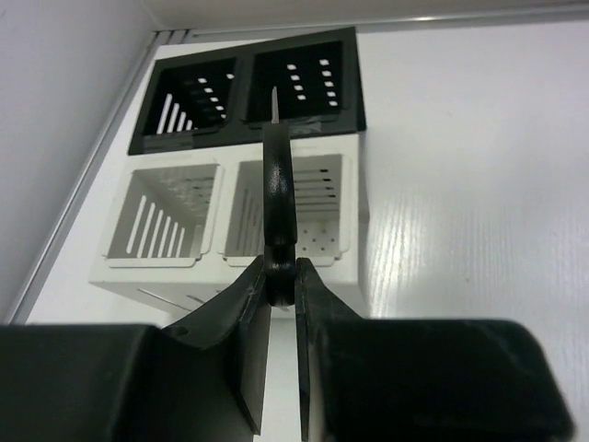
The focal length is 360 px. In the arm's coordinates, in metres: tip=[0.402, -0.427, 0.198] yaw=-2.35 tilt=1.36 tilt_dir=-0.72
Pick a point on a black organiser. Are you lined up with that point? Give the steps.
Black organiser: at (207, 98)
Spot straight below the gripper: (282, 265)
Offset right in the image ≈ -0.110 m
Offset up in the image ≈ 0.221 m
Image right, in the arm's axes = (cos(yaw), sin(yaw)) = (cos(-2.35), sin(-2.35)) = (-0.703, -0.711)
Image up, in the arm's axes = (-sin(yaw), cos(yaw)) = (0.711, -0.703)
Move = offset right × image right + offset up × image up = -0.110 × (-0.703, -0.711) + 0.221 × (0.711, -0.703) = (0.234, -0.077) m
Target = tip + move = (0.402, -0.427) + (0.234, -0.077) = (0.636, -0.504) m
Distance to move = √(0.234² + (-0.077)²) = 0.246 m
Lined up (within 0.02 m)? 0.246 ≥ 0.02, so no
